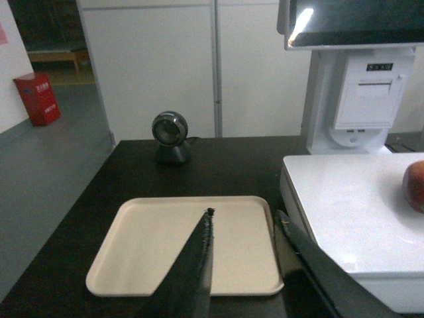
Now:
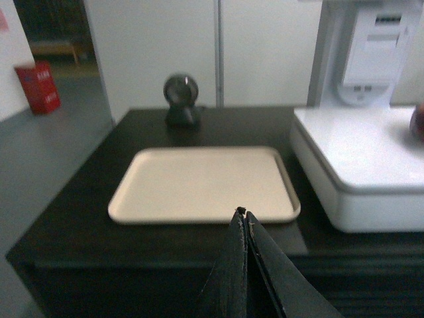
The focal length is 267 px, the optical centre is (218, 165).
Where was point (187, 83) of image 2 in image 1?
[175, 122]
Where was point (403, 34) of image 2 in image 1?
[396, 80]
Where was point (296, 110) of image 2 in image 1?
[286, 159]
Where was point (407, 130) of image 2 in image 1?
[399, 188]
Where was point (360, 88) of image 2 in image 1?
[353, 131]
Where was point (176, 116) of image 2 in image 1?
[165, 154]
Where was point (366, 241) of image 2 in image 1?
out of view
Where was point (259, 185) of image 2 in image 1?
[245, 244]
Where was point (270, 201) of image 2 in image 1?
[256, 266]
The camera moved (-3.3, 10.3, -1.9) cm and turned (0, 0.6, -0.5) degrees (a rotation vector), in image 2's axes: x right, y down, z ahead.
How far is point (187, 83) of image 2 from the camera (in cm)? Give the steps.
Same point in image 1: (175, 122)
Lens distortion: small
Without the rotation = (175, 122) rotated by (0, -0.6, 0.5) degrees = (173, 122)
Shift in y = 122 - 83 = 39 px
Pixels from centre = 122 - 165 = -43 px
Depth = (focal length * move down - pixels from centre * move ahead) / shift = (267 * 10.3 - (-43) * (-1.9)) / 39 = (2750.1 - 81.7) / 39 = 2668.4 / 39 = 68.4 cm
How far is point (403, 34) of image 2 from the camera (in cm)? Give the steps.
Same point in image 1: (396, 80)
Lens distortion: small
Without the rotation = (396, 80) rotated by (0, -0.6, 0.5) degrees = (393, 82)
Shift in y = 82 - 34 = 48 px
Pixels from centre = 82 - 165 = -83 px
Depth = (focal length * move down - pixels from centre * move ahead) / shift = (267 * 10.3 - (-83) * (-1.9)) / 48 = (2750.1 - 157.7) / 48 = 2592.4 / 48 = 54.0 cm
